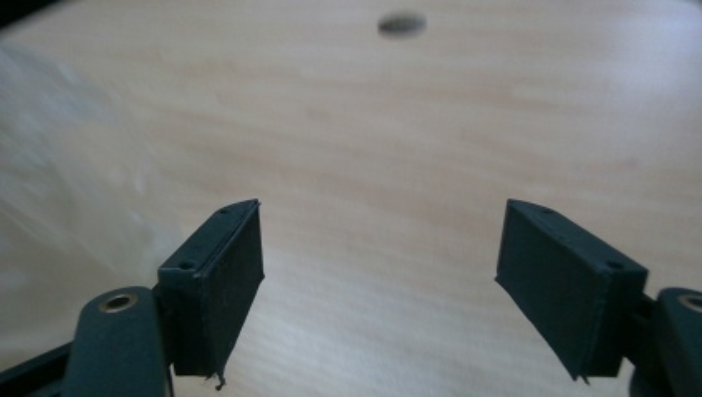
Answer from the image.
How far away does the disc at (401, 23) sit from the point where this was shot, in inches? 13.9 in
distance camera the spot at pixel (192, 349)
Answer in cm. 6.8 cm
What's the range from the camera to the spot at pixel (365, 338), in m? 0.159 m
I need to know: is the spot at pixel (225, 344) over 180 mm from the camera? nope
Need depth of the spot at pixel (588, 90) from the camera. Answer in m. 0.249 m
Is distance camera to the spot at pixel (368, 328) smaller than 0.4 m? yep
